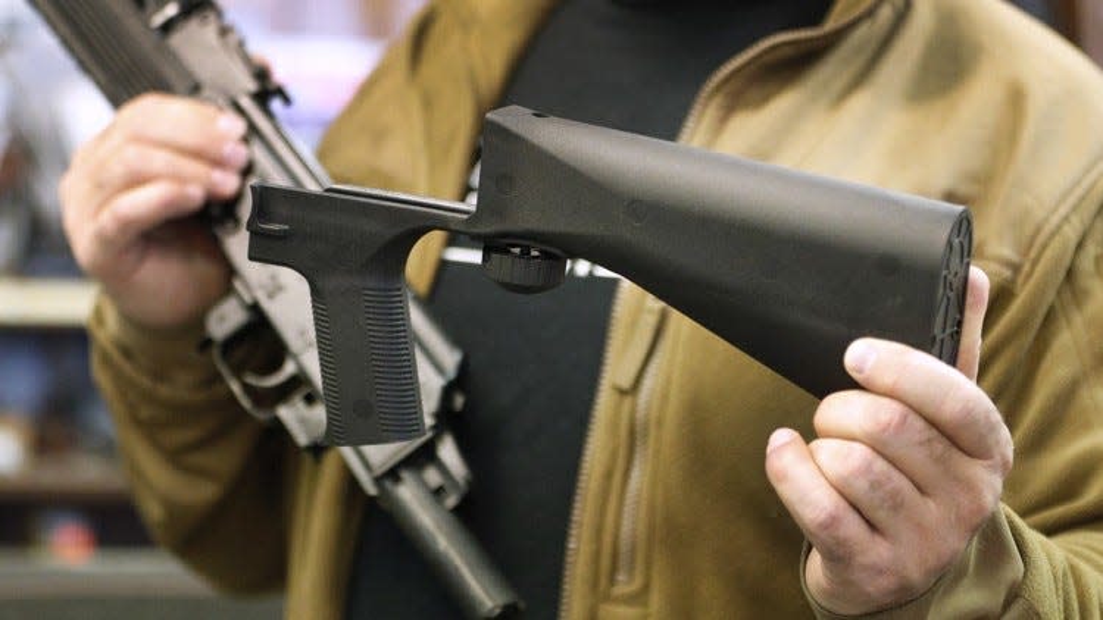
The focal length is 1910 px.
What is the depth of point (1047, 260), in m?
1.000
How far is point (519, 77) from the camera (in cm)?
120.8
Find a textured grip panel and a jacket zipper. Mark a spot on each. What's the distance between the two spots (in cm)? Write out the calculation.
Textured grip panel: at (366, 362), depth ≈ 99.0 cm
Jacket zipper: at (621, 293), depth ≈ 108.7 cm
Difference across the image ≈ 14.0 cm
Depth difference = 108.7 − 99.0 = 9.7 cm
Total distance = √(difference across the image² + depth difference²) = √(14.0² + 9.7²) = 17.0 cm
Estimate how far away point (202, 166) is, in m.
1.166
